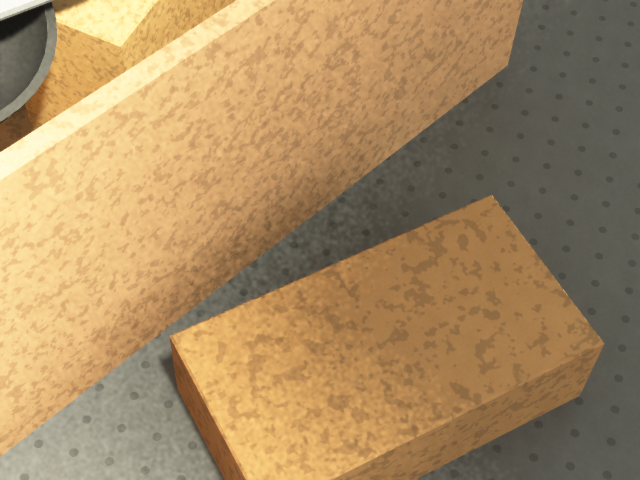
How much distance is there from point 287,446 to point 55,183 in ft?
0.330

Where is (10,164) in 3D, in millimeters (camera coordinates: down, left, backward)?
(-18, 75, -287)

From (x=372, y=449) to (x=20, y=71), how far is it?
163mm

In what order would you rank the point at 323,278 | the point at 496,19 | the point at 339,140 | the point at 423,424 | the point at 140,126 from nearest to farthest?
1. the point at 140,126
2. the point at 423,424
3. the point at 323,278
4. the point at 339,140
5. the point at 496,19

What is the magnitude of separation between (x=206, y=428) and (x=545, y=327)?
109 millimetres

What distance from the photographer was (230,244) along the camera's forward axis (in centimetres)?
39.5

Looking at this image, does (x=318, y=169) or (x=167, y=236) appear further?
(x=318, y=169)

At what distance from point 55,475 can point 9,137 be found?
13.6cm

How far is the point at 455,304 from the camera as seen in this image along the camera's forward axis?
1.199 feet

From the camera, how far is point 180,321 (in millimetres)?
402

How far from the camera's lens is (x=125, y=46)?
381mm

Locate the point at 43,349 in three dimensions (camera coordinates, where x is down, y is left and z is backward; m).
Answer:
(0.032, 0.082, -0.350)

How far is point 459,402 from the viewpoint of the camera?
0.347m

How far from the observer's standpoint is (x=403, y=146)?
0.447 meters

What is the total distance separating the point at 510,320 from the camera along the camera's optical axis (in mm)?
363

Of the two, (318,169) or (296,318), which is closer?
(296,318)

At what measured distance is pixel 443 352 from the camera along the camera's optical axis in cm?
35.6
